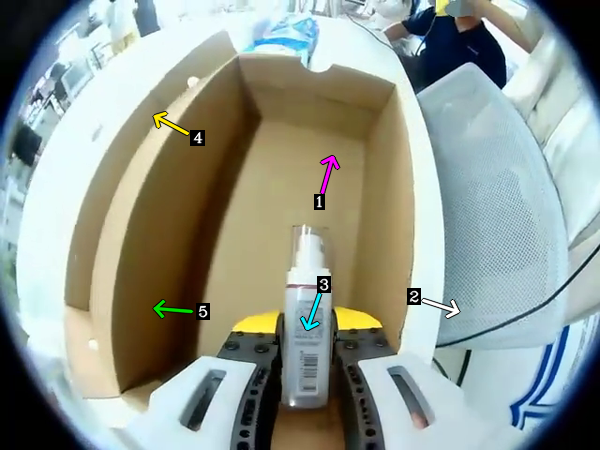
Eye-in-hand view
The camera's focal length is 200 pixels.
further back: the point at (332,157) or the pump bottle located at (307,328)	point at (332,157)
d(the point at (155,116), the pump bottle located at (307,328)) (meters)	0.303
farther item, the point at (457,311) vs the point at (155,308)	point at (457,311)
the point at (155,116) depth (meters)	0.181
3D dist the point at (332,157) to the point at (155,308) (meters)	0.220
